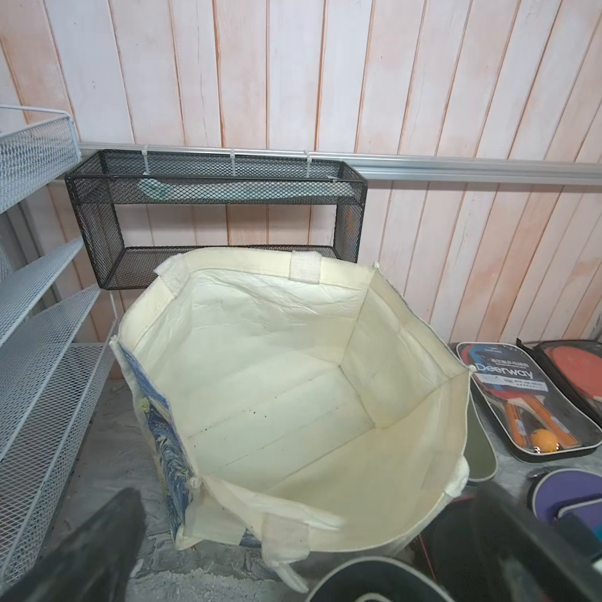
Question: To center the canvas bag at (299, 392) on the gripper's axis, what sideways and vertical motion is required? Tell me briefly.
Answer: Move 1.5 cm left and 24.5 cm down.

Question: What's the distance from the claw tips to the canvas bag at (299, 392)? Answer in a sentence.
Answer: Right now, the canvas bag is 41.4 cm from the gripper tips.

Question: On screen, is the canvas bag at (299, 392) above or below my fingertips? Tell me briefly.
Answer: The canvas bag at (299, 392) appears above the fingertips in the picture.

